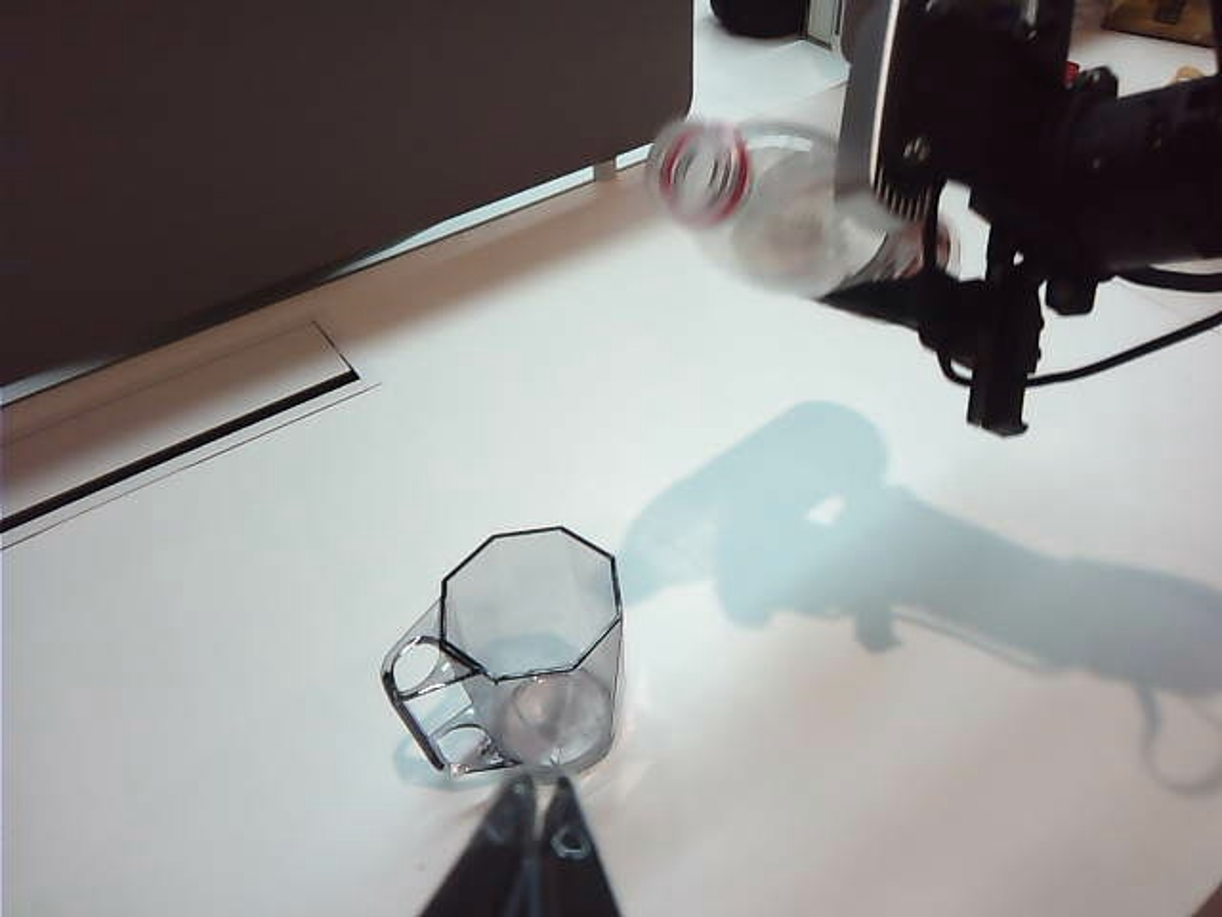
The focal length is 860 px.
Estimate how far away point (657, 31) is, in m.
0.77
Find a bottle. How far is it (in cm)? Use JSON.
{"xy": [749, 186], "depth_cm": 28.9}
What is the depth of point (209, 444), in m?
0.61
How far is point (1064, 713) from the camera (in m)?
0.43
